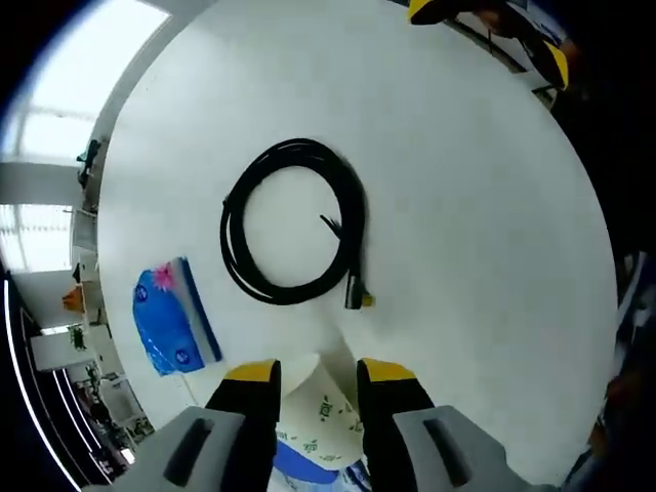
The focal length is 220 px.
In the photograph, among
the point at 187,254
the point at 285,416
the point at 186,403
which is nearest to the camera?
the point at 285,416

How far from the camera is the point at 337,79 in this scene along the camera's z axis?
160 millimetres

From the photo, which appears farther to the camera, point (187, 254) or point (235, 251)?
point (187, 254)

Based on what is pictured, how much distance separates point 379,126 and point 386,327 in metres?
0.159

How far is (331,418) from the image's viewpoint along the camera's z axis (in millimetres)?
118

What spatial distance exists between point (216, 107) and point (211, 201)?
15.3 centimetres

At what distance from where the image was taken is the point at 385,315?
0.152m

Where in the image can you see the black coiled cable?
(294,221)

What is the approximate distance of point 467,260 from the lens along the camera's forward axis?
5.10 inches

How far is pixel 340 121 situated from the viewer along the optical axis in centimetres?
16.1

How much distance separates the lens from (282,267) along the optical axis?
181mm

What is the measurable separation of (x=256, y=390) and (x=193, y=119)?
37.5cm

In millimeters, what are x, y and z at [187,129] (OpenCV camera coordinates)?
(-222, -210, 252)

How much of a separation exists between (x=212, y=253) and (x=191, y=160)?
0.488 feet

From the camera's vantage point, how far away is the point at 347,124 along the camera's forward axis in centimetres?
15.9

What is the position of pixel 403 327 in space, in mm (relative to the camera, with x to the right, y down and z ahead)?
(58, 50, 148)

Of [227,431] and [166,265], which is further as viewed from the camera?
[166,265]

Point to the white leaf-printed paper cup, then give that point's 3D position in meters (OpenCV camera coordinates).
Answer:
(312,414), at (-0.008, 0.099, 0.114)

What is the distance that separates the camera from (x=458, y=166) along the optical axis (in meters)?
0.129
